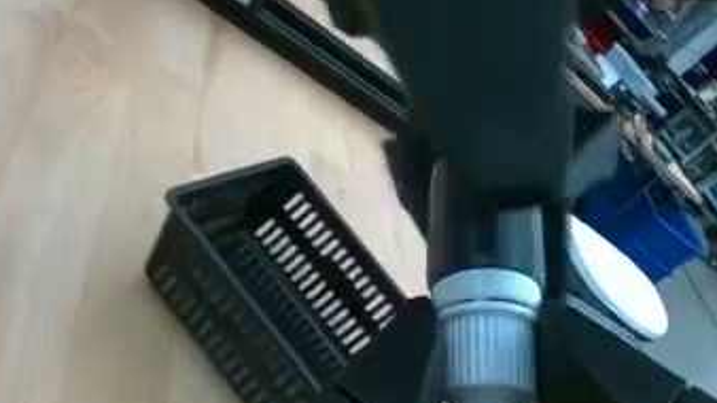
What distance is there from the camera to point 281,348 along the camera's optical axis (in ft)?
0.991

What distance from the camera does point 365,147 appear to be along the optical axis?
617 millimetres

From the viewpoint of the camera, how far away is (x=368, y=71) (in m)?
0.694

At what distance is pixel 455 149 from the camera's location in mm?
90

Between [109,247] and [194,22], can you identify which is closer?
[109,247]

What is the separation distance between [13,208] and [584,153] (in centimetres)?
26.1

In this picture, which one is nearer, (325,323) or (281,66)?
(325,323)

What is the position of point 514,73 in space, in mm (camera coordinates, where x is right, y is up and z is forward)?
(20, 16, 86)

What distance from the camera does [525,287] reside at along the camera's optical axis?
0.101 metres

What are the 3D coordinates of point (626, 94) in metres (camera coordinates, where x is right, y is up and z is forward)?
(1.111, 0.443, 2.760)

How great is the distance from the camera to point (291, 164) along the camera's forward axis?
0.397m

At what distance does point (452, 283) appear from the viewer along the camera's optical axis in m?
0.104

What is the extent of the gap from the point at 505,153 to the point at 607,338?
27 millimetres

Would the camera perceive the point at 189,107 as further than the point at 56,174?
Yes

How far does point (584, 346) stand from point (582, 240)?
1.738 m

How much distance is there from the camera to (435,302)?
0.108 meters

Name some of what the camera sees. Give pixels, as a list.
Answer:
- black mesh basket (274, 302)

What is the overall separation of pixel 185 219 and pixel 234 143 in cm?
17.2
